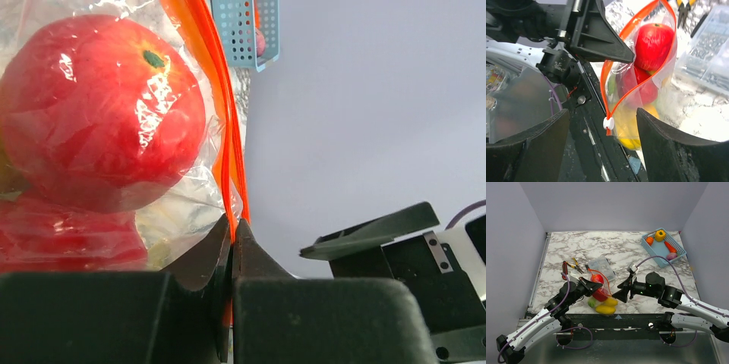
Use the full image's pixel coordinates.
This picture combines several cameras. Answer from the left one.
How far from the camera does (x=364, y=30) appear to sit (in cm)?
75.3

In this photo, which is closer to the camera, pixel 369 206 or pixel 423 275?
pixel 423 275

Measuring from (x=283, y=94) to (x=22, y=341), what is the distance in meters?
0.84

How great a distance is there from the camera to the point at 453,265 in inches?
9.39

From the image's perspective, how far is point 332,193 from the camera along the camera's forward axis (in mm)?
799

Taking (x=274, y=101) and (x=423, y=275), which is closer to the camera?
(x=423, y=275)

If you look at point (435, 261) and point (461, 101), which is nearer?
point (435, 261)

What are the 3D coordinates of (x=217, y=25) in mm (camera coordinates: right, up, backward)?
(-52, 305, -562)

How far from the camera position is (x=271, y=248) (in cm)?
85.5

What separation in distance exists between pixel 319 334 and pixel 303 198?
2.649 feet

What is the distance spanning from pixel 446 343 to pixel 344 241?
0.10m

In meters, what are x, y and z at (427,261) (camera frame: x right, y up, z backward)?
(0.153, -0.064, -0.247)

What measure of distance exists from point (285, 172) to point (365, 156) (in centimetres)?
21.4

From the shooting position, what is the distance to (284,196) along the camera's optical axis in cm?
83.5

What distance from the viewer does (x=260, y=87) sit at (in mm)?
834

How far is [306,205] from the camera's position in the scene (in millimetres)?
820

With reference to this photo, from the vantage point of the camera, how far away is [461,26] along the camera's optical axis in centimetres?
69.3
